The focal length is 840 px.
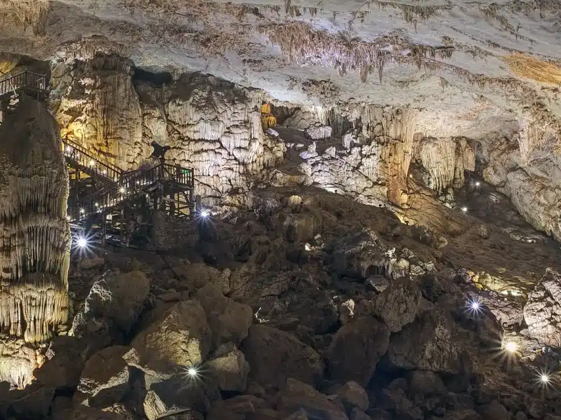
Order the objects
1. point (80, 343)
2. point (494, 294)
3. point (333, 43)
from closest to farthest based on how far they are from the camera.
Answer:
point (80, 343) → point (333, 43) → point (494, 294)

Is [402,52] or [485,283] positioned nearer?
[402,52]

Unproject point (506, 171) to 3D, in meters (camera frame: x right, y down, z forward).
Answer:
(7.72, -1.31, 29.09)

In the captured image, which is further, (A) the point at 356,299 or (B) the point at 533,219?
(B) the point at 533,219

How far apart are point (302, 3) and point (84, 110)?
1002cm

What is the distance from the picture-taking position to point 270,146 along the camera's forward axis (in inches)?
996

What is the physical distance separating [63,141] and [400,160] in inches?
415

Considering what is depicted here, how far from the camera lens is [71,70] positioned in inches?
951

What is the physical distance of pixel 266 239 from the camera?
21496mm

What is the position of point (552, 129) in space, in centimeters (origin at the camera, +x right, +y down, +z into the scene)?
(691, -204, 2169)

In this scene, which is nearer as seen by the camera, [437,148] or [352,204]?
[352,204]

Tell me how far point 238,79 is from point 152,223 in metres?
6.33

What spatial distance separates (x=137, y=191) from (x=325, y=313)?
5.94 metres

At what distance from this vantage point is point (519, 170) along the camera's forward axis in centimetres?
2848

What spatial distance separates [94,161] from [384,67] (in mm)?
8164

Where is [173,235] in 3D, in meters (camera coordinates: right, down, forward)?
(-2.61, 0.63, 20.41)

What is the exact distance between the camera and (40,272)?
1610 centimetres

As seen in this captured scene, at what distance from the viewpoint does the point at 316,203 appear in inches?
936

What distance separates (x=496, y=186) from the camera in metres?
29.8

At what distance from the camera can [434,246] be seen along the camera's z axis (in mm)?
24227

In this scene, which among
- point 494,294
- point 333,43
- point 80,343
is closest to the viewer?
point 80,343

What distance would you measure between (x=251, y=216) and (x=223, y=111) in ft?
11.4

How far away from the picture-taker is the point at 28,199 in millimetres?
16399
